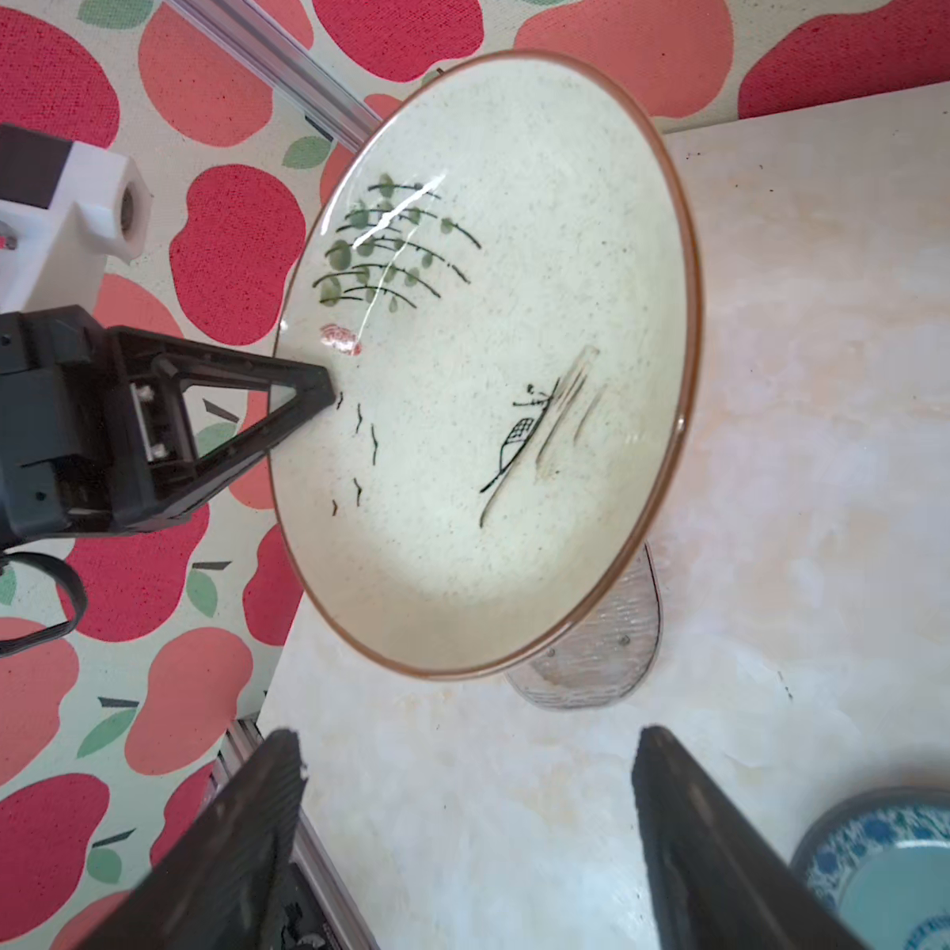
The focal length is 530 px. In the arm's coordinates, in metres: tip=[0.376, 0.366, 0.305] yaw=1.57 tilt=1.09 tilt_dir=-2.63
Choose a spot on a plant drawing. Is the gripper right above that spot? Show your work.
Plant drawing: pixel (367, 249)
Where the gripper would land: (824, 718)
Gap right in the picture ≈ -0.066 m
Gap up in the picture ≈ 0.165 m
Picture right, in the arm's axes = (cos(yaw), sin(yaw)) = (cos(1.57), sin(1.57)) = (0.001, 1.000)
Picture up, in the arm's axes = (-sin(yaw), cos(yaw)) = (-1.000, 0.001)
Move = gap right × picture right + gap up × picture up = -0.066 × (0.001, 1.000) + 0.165 × (-1.000, 0.001) = (-0.165, -0.066) m
Target = tip + move = (0.376, 0.366) + (-0.165, -0.066) = (0.211, 0.300) m
Distance to move = √((-0.165)² + (-0.066)²) = 0.178 m
Lined up (within 0.02 m)? 0.178 ≥ 0.02, so no
